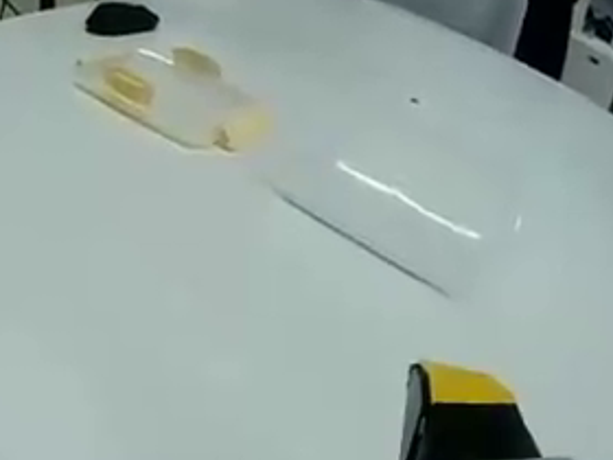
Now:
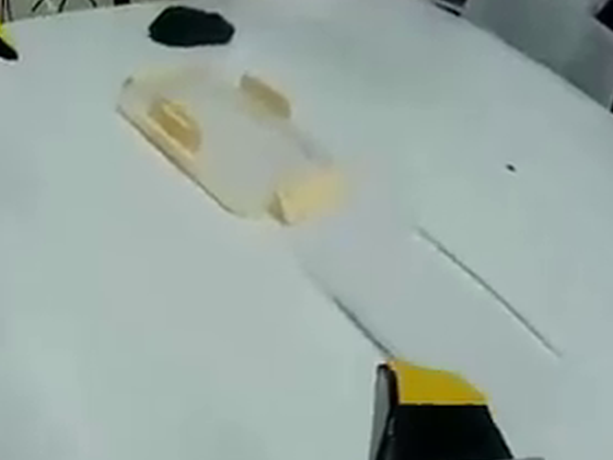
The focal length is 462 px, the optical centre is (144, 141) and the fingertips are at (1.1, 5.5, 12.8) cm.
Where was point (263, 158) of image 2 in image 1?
[206, 105]
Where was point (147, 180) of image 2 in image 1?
[105, 136]
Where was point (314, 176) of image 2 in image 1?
[249, 116]
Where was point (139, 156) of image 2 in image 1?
[96, 117]
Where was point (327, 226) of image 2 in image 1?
[265, 153]
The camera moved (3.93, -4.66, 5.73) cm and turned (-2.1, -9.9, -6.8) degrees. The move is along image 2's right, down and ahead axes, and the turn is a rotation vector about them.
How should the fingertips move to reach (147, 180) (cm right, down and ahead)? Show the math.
Match in image 1: (105, 136)
Lens distortion: small
Without the rotation = (105, 136) rotated by (2.1, 9.9, 6.8) degrees = (187, 119)
Parallax in y = 119 - 180 = -61 px
Pixels from centre = 119 - 141 = -22 px
Depth = (focal length * move down - pixels from centre * move ahead) / parallax = (462 * (-4.66) - (-22) * 5.73) / (-61) = (-2152.92 - (-126.06)) / (-61) = -2026.86 / (-61) = 33.2 cm
Right of the camera = (x - centre x) * depth / focal length = (147 - 144) * 33.2 / 462 = 0.2 cm
Down from the camera = (y - centre y) * depth / focal length = (180 - 141) * 33.2 / 462 = 2.8 cm
Offset = (right, down, depth) - fingertips = (0.2, 2.8, 33.2) - (1.1, 5.5, 12.8) = (-0.9, -2.7, 20.4) cm
Between the fingers? no
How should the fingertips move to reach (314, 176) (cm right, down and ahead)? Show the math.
Match in image 1: (249, 116)
Lens distortion: small
Without the rotation = (249, 116) rotated by (2.1, 9.9, 6.8) degrees = (341, 115)
Parallax in y = 115 - 176 = -61 px
Pixels from centre = 115 - 141 = -26 px
Depth = (focal length * move down - pixels from centre * move ahead) / parallax = (462 * (-4.66) - (-26) * 5.73) / (-61) = (-2152.92 - (-148.98)) / (-61) = -2003.94 / (-61) = 32.9 cm
Right of the camera: about 12.8 cm
Down from the camera: about 2.6 cm
Offset = (right, down, depth) - fingertips = (12.8, 2.6, 32.9) - (1.1, 5.5, 12.8) = (11.7, -2.9, 20.1) cm
Between the fingers? no
